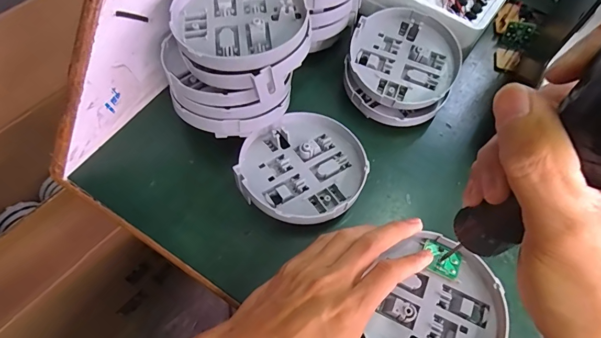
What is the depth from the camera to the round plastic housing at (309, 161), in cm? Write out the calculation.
Opposite edges: (232, 168), (369, 168)
True size across the line of sight ≈ 11.6 cm
Size in the image = 369 - 232 = 137 px
Focal length ≈ 370 px
Distance = focal length * true size / size in the image = 370 * 11.6 / 137 = 31.3 cm
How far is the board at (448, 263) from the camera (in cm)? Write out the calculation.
Opposite edges: (422, 247), (461, 264)
True size across the line of sight ≈ 3.3 cm
Size in the image = sqrt((461 - 422)^2 + (264 - 247)^2) = 43 px
Distance = focal length * true size / size in the image = 370 * 3.3 / 43 = 28.4 cm
